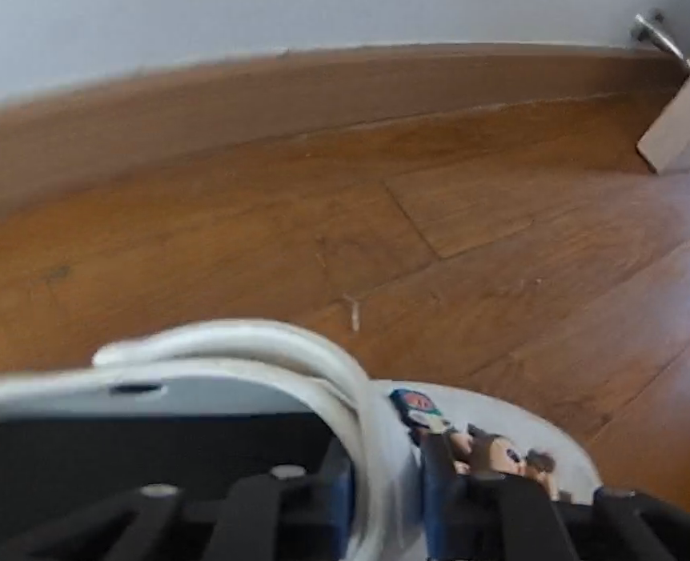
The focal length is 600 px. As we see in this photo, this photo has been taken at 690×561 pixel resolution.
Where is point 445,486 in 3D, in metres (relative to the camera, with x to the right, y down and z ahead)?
(0.019, 0.039, 0.106)

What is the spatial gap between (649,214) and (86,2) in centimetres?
44.3

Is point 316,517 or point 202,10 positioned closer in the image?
point 316,517

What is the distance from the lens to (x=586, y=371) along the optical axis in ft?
1.07

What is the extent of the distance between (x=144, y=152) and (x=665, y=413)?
1.179 ft

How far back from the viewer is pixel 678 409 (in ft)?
1.12

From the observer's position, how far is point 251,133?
1.209 ft

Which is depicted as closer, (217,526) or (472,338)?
(217,526)

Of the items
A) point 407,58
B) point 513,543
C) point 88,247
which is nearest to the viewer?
point 513,543

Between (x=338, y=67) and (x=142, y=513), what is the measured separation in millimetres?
344

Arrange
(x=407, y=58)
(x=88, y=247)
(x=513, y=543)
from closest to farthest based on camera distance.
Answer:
(x=513, y=543)
(x=88, y=247)
(x=407, y=58)

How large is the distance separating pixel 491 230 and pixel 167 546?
321 mm

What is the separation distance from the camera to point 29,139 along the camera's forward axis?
0.934 ft

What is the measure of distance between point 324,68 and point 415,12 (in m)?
0.10

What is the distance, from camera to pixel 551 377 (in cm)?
31.5

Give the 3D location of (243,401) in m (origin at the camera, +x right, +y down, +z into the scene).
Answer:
(-0.028, 0.033, 0.160)

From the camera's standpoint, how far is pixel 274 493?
3.74 inches

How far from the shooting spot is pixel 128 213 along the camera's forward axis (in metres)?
0.31

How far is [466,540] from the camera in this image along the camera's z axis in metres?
0.10

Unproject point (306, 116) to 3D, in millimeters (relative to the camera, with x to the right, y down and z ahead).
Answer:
(-26, -110, 386)

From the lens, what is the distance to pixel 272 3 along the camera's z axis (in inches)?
13.67

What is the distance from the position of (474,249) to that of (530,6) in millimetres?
270

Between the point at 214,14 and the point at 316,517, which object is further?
the point at 214,14
